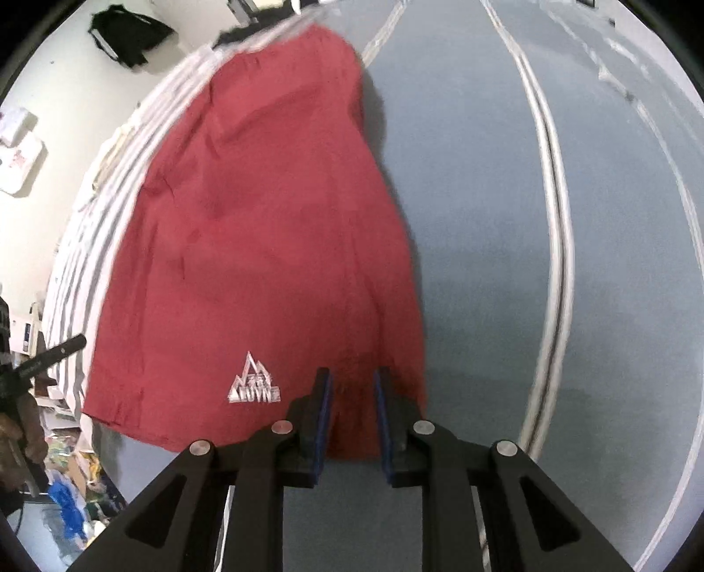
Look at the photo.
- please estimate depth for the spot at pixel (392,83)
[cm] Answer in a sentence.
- From the lens, the spot at pixel (392,83) is about 19.8 cm away.
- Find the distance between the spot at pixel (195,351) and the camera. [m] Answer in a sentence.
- From the viewpoint of this photo, the spot at pixel (195,351) is 0.167 m away.
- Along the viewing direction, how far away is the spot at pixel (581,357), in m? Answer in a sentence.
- Looking through the camera, the spot at pixel (581,357) is about 0.108 m away.
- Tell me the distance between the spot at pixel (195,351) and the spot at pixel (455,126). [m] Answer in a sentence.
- The spot at pixel (455,126) lies at a distance from the spot at pixel (195,351) of about 0.256 m.
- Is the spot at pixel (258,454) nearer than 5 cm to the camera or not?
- No
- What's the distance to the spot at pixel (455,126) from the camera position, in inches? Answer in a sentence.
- Looking through the camera, the spot at pixel (455,126) is about 6.5 in away.
